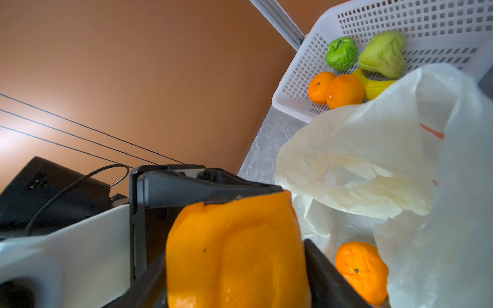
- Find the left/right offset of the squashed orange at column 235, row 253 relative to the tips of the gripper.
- left: 0.3 centimeters
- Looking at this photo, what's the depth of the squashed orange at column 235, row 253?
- roughly 7.1 centimeters
